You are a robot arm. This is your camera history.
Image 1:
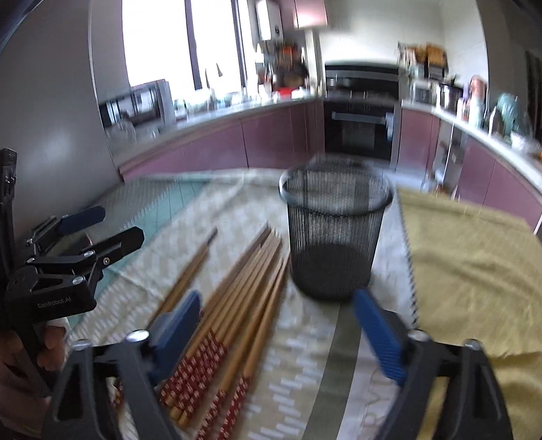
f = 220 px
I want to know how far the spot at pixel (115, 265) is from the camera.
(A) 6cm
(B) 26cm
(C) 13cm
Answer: (B) 26cm
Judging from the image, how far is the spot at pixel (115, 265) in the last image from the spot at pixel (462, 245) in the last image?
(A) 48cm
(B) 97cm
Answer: (A) 48cm
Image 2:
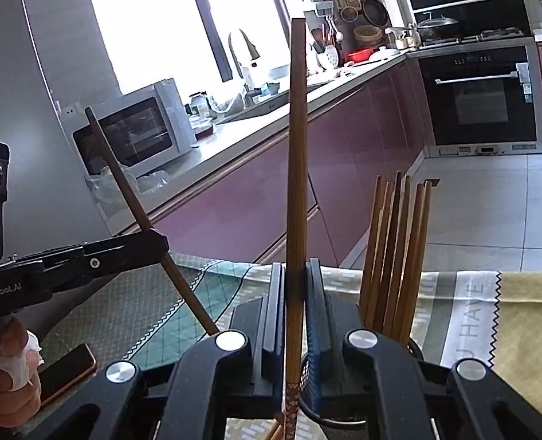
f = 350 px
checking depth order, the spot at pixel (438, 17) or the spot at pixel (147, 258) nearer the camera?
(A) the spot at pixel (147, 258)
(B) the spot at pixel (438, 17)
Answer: (A) the spot at pixel (147, 258)
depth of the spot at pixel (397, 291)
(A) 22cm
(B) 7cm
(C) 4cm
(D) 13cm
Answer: (A) 22cm
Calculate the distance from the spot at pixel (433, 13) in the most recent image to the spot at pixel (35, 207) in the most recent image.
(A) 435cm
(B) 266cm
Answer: (B) 266cm
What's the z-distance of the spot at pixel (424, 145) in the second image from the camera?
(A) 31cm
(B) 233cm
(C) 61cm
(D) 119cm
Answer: (B) 233cm
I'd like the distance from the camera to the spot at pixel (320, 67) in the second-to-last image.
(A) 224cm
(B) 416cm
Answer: (A) 224cm
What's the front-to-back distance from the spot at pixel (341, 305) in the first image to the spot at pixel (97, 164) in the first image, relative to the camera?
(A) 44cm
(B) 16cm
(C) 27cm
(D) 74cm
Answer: (C) 27cm
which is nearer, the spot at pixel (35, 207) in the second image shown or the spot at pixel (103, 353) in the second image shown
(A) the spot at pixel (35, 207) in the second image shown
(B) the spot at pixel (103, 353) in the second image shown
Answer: (B) the spot at pixel (103, 353) in the second image shown
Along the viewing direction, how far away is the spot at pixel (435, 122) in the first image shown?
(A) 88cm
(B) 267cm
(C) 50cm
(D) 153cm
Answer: (D) 153cm
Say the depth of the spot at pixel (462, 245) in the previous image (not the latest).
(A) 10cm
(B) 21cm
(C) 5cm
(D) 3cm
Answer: (B) 21cm
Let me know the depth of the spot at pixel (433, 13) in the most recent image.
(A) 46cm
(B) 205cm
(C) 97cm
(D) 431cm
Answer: (B) 205cm
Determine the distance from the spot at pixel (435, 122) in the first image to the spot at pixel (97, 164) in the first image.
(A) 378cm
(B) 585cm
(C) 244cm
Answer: (C) 244cm
